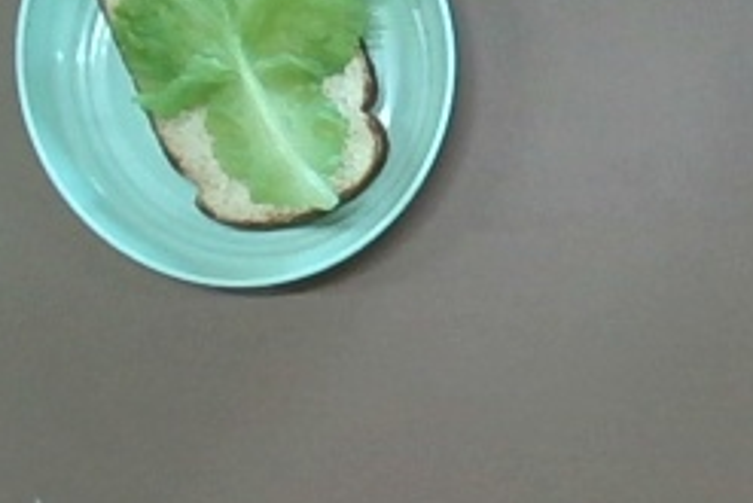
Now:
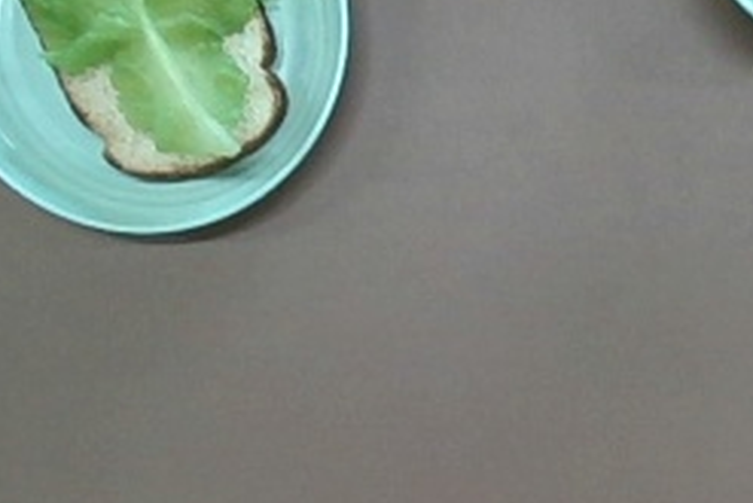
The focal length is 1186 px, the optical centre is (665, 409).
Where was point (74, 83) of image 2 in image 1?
[168, 128]
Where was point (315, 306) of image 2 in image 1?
[413, 364]
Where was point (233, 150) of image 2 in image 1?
[330, 201]
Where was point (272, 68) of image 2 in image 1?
[373, 111]
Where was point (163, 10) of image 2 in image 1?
[260, 51]
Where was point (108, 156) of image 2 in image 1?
[200, 204]
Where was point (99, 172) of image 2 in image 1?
[191, 220]
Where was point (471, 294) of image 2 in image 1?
[579, 354]
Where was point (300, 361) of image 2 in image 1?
[396, 422]
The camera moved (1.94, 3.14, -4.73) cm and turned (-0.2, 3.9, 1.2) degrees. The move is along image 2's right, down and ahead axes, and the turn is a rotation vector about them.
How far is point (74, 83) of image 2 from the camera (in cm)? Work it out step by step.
Match in image 1: (168, 128)
Lens distortion: small
Corrected for the turn = (168, 128) rotated by (0.2, -3.9, -1.2) degrees = (64, 126)
Disparity in y = 126 − 83 = 43 px
Pixels from centre = 126 − 409 = -283 px
Depth = (focal length × move down − pixels from centre × move ahead) / disparity = (1186 × 3.14 − (-283) × (-4.73)) / 43 = (3724.04 − 1338.59) / 43 = 2385.45 / 43 = 55.5 cm
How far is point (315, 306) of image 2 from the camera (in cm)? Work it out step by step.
Match in image 1: (413, 364)
Lens distortion: small
Corrected for the turn = (413, 364) rotated by (0.2, -3.9, -1.2) degrees = (326, 365)
Disparity in y = 365 − 306 = 59 px
Pixels from centre = 365 − 409 = -44 px
Depth = (focal length × move down − pixels from centre × move ahead) / disparity = (1186 × 3.14 − (-44) × (-4.73)) / 59 = (3724.04 − 208.12) / 59 = 3515.92 / 59 = 59.6 cm
